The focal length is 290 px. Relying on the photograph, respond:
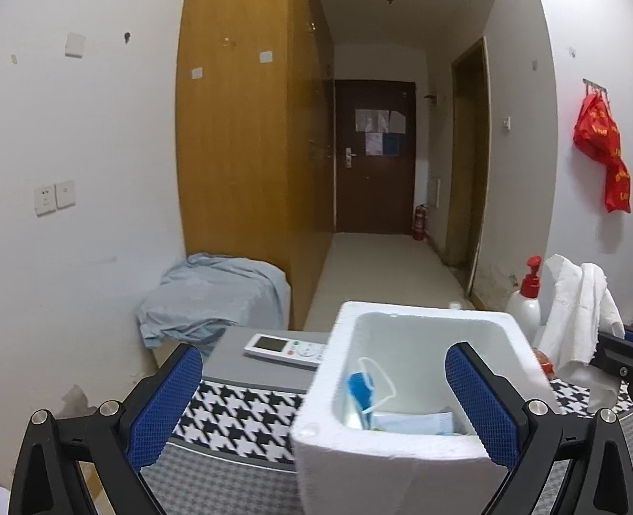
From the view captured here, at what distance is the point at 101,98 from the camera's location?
751mm

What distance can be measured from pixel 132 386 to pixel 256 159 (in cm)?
117.2

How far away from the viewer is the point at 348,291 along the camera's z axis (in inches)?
92.57

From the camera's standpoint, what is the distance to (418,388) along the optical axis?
0.293 m

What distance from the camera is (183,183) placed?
1.371 metres

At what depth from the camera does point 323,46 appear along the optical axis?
2.222 meters

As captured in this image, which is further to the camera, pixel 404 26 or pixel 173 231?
pixel 404 26

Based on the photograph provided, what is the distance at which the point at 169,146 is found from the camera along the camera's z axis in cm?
125.2

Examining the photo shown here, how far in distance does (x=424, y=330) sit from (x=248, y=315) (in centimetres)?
92.4

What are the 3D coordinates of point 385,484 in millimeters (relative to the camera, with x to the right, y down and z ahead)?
(41, 138, 137)

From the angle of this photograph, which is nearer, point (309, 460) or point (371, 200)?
point (309, 460)

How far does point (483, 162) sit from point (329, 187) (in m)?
1.691

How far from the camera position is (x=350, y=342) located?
0.771 feet

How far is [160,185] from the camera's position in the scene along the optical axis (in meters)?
1.226

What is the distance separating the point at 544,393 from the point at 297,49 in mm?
1685

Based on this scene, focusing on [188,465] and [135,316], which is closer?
[188,465]

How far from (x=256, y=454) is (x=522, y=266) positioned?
1.639 metres

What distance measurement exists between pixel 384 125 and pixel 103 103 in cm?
333.8

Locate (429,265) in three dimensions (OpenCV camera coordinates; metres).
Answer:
(1.135, 0.084, 2.817)

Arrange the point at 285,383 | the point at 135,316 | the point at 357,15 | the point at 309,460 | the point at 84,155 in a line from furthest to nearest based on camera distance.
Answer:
1. the point at 357,15
2. the point at 135,316
3. the point at 84,155
4. the point at 285,383
5. the point at 309,460

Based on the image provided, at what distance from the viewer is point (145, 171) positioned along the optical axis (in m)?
1.102

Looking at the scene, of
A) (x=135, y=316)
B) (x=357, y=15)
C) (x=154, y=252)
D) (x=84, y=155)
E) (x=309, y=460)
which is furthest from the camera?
(x=357, y=15)

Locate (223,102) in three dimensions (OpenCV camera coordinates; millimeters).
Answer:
(-445, -735, 1209)
